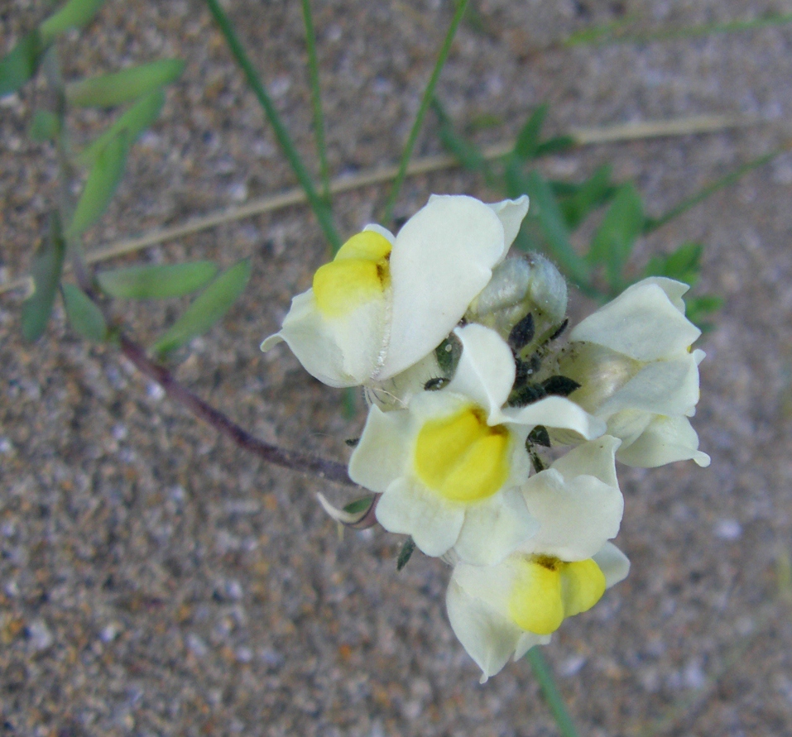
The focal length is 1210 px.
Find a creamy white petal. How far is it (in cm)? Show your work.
Location: (439, 274)
Opposite edges: (386, 378), (473, 199)
Apparent span = √((473 − 386)² + (378 − 199)²) = 199 px
Actual span ≈ 1.6 cm
Depth = focal length × actual span ÷ apparent span = 1210 × 1.6 ÷ 199 = 9.7 cm
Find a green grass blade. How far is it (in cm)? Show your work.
Location: (713, 189)
Opposite edges: (644, 230), (791, 142)
Apparent span = √((791 − 644)² + (230 − 142)²) = 171 px
Actual span ≈ 2.1 cm
Depth = focal length × actual span ÷ apparent span = 1210 × 2.1 ÷ 171 = 14.9 cm
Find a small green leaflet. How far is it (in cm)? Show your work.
Location: (43, 283)
Opposite edges: (30, 339), (56, 217)
Apparent span = √((56 − 30)² + (339 − 217)²) = 125 px
Actual span ≈ 1.3 cm
Depth = focal length × actual span ÷ apparent span = 1210 × 1.3 ÷ 125 = 12.6 cm
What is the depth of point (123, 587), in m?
0.133
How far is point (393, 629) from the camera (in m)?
0.145
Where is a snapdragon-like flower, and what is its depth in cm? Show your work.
Location: (398, 289)
Opposite edges: (301, 361), (527, 198)
Apparent span = √((527 − 301)² + (361 − 198)²) = 279 px
Actual span ≈ 2.3 cm
Depth = focal length × actual span ÷ apparent span = 1210 × 2.3 ÷ 279 = 10.0 cm
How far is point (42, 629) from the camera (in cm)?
12.8
